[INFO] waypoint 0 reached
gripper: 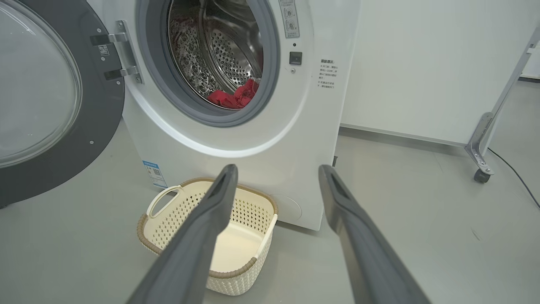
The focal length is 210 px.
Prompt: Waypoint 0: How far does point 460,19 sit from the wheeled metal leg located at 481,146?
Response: 52.6 cm

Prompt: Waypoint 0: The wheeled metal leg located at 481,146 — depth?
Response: 85.7 cm

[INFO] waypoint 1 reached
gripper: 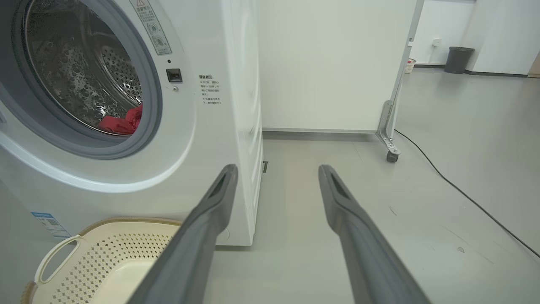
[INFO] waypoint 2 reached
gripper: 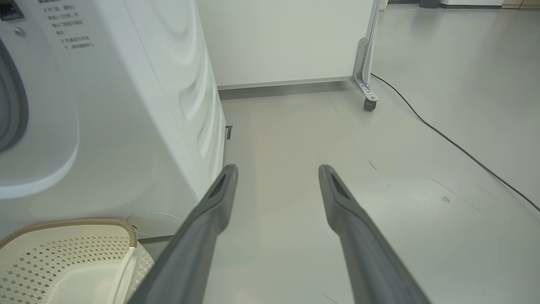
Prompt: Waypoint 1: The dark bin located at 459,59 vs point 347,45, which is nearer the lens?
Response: point 347,45

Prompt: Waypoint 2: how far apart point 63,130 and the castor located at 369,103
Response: 88.8 cm

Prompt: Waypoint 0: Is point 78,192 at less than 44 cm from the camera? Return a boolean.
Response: false

